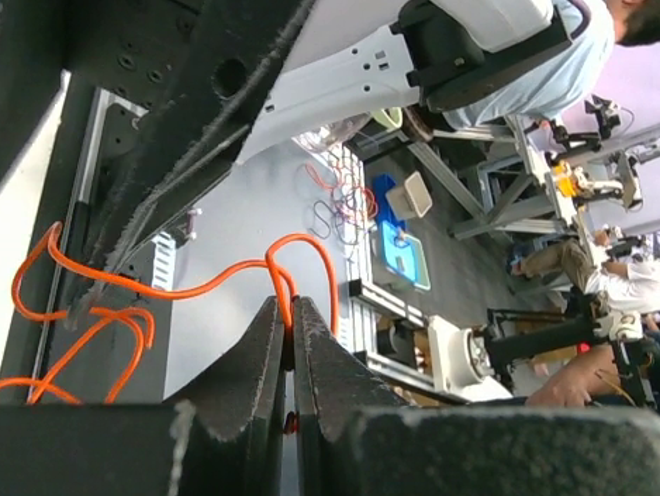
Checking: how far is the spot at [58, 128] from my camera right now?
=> 54.6 cm
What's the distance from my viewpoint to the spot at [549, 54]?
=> 42.0 cm
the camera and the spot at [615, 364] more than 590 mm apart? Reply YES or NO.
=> YES
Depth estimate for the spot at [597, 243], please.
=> 415.2 cm
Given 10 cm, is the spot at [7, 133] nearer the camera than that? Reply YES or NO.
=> NO
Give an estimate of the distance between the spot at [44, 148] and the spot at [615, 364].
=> 93.6 cm
